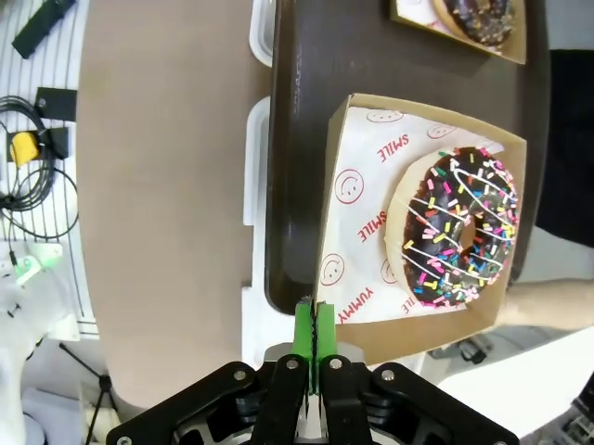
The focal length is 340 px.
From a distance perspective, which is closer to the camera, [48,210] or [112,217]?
[112,217]

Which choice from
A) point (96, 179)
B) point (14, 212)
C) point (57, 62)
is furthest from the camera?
point (14, 212)

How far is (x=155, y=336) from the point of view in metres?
0.519

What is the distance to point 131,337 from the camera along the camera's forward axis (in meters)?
0.510

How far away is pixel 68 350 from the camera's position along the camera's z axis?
1.410m

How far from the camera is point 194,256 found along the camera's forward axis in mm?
490

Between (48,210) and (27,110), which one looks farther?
(48,210)

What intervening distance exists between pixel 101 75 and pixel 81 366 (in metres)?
1.699

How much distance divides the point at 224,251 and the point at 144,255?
0.406 ft

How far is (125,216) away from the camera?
0.450m

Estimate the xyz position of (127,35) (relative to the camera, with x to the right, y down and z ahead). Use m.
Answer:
(-0.236, -0.268, 0.371)

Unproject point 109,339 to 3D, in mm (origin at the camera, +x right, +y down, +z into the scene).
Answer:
(-329, 193, 503)

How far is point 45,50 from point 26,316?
50.0cm

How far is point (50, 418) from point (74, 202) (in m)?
1.660

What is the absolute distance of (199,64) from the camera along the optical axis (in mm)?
407

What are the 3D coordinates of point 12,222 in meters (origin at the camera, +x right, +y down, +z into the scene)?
(-0.595, -0.013, 0.523)

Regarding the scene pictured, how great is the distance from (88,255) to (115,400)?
1.572m

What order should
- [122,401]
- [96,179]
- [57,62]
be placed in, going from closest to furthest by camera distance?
[96,179], [57,62], [122,401]

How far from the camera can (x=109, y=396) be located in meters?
1.474

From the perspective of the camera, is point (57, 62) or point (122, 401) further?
point (122, 401)

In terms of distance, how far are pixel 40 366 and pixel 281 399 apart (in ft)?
6.930

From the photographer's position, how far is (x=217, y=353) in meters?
0.553

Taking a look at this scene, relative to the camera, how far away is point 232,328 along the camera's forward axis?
542 mm
